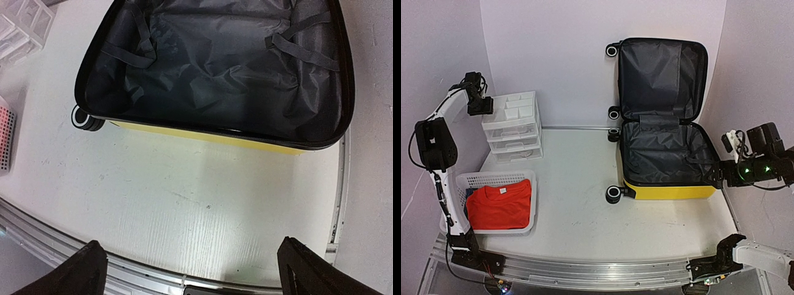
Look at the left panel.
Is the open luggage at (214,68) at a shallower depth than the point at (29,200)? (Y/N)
Y
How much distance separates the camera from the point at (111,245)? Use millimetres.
It's 359 mm away.
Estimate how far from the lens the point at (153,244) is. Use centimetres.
Looks like 34.7 cm.
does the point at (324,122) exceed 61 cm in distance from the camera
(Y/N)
N
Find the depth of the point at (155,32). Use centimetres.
It's 39.9 cm away.
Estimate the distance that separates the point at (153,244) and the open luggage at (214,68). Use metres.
It's about 0.330 m.
